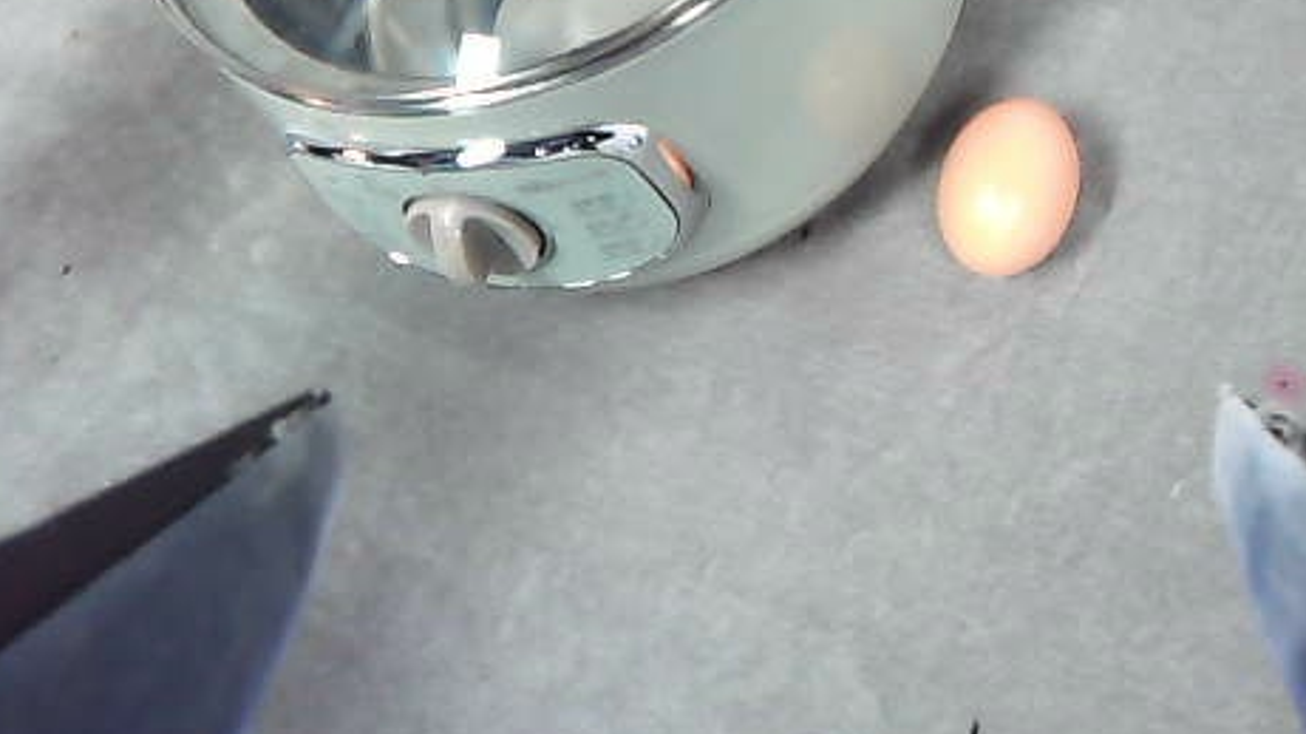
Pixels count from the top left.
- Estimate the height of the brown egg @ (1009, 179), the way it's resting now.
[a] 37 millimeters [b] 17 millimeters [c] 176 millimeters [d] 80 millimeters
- a
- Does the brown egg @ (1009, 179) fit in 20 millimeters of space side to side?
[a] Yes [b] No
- b
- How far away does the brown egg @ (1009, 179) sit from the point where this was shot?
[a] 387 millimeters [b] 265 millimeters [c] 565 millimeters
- a
